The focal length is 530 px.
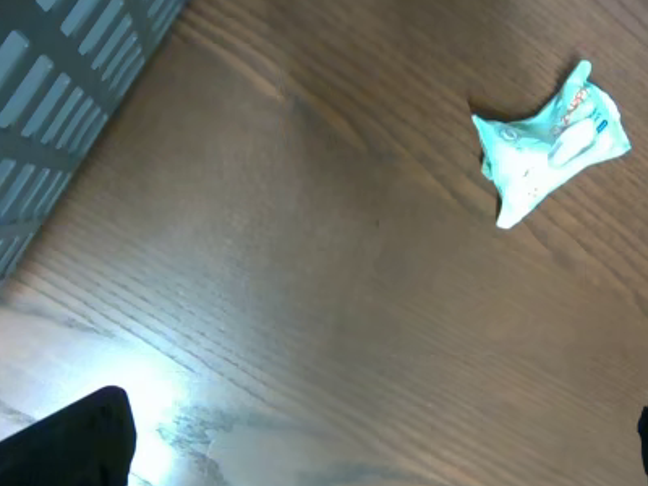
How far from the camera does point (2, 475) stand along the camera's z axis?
74 millimetres

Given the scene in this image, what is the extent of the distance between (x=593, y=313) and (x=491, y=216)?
114mm

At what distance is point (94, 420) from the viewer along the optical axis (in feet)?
0.302

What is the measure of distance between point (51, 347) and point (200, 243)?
0.108 meters

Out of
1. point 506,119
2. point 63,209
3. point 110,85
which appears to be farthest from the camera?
point 506,119

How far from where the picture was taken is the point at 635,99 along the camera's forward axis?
0.389 meters

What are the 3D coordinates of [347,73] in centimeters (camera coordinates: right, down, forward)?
(1.7, -11.7, 36.1)

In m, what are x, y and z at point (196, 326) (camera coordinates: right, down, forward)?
(-0.081, 0.054, 0.352)

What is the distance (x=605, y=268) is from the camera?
15.25 inches

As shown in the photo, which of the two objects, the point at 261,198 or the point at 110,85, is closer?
the point at 110,85

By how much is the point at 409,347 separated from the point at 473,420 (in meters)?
0.075

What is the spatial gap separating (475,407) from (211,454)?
7.29 inches

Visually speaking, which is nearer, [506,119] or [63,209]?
[63,209]

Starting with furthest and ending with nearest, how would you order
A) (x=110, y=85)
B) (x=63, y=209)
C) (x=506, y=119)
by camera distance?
(x=506, y=119), (x=63, y=209), (x=110, y=85)

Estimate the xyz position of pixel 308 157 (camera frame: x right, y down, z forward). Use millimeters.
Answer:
(-9, -58, 359)

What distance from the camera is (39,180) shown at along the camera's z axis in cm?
27.0

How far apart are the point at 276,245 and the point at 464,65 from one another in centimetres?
18.7

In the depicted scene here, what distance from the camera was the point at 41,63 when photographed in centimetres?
19.6

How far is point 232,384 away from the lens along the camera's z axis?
1.165ft

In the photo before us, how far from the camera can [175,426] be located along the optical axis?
1.153ft

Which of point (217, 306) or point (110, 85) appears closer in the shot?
point (110, 85)

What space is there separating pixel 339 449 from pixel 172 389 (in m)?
0.118

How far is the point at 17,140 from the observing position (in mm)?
216
